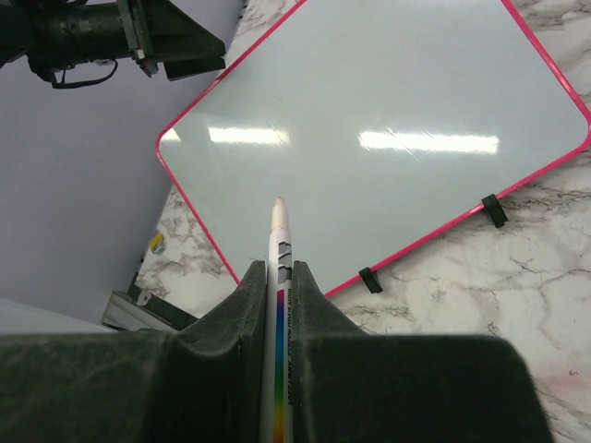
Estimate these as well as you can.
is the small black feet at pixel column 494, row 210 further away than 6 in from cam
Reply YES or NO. YES.
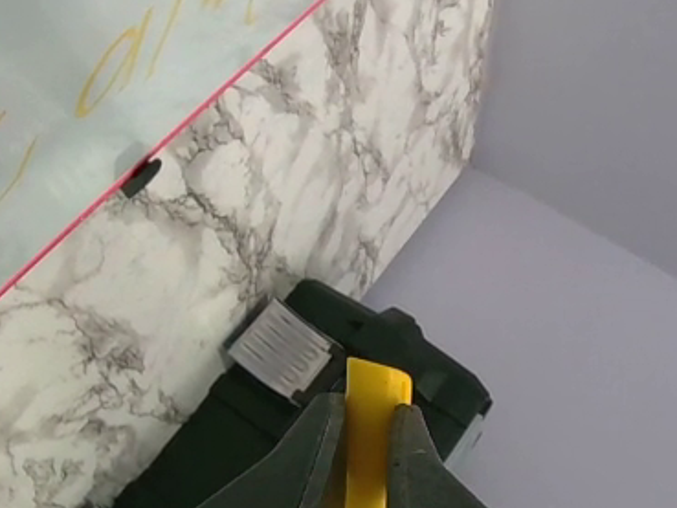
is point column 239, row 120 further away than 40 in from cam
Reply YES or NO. NO.
